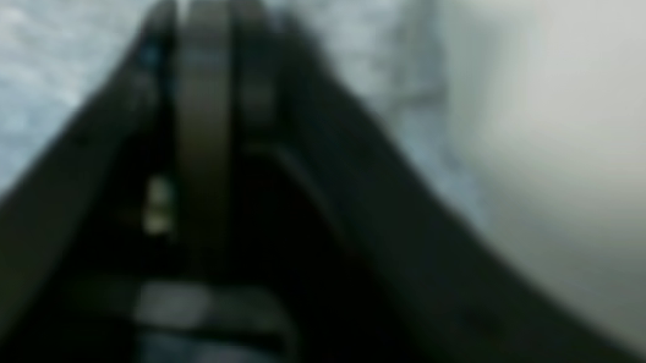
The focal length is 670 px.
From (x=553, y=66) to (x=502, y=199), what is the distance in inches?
0.96

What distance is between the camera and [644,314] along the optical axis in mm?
124

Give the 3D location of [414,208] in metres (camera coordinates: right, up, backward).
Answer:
(0.009, -0.003, -0.076)

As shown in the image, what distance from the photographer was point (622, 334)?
125mm

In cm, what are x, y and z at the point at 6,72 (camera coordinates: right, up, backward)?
(-6.2, 2.1, -12.3)

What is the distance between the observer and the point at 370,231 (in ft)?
0.234

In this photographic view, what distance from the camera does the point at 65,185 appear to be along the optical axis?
7.5 cm

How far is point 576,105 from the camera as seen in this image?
12.1 cm

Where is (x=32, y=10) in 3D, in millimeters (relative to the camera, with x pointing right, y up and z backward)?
(-57, 33, -121)

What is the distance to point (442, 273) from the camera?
68 mm

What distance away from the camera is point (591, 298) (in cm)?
12.4

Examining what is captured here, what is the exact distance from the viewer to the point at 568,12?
0.391 ft

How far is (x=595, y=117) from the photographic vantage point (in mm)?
121

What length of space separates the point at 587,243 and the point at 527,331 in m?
0.066
